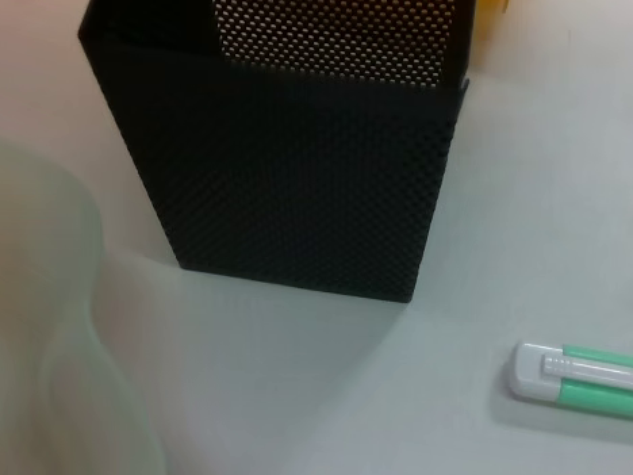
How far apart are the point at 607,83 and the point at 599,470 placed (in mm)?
130

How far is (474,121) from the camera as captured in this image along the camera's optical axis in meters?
0.278

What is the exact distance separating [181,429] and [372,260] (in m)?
0.074

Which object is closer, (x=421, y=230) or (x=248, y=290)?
(x=421, y=230)

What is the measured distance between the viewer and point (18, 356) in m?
0.233

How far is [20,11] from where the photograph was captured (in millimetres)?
304

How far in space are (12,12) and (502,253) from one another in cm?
19.6

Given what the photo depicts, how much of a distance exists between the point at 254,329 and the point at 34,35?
5.50 inches

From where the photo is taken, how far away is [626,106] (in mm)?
279

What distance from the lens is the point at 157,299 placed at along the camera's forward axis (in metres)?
0.255

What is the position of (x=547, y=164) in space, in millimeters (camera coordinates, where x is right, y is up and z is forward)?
(75, 24, 271)

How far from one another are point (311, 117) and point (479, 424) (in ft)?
0.374

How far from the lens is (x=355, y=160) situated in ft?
0.594

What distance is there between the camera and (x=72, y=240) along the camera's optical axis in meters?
0.207

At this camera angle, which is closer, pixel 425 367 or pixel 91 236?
pixel 91 236

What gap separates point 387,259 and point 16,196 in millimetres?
100

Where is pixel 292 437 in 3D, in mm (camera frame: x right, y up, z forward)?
(-7, -57, 236)

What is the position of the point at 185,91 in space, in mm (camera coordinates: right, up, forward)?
(-26, 30, 166)

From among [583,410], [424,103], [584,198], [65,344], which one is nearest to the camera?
[424,103]

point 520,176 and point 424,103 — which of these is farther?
point 520,176

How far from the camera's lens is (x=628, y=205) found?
0.264 metres

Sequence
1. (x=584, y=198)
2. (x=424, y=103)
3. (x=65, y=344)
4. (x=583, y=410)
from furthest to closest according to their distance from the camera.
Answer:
(x=584, y=198) → (x=583, y=410) → (x=65, y=344) → (x=424, y=103)

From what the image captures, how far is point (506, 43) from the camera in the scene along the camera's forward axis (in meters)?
0.291
